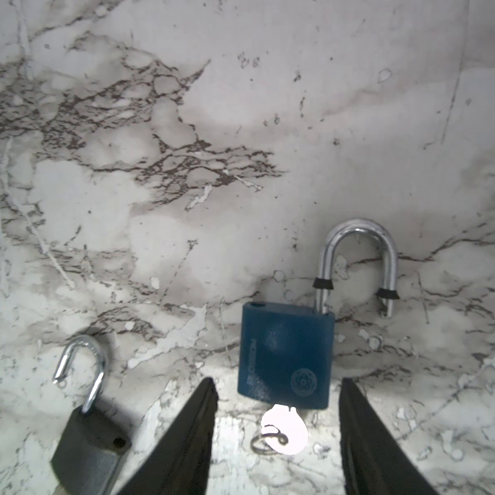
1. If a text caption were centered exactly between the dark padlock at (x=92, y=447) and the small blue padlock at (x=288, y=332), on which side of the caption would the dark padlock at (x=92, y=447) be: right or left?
Left
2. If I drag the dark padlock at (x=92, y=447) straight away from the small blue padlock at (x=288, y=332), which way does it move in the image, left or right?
Left
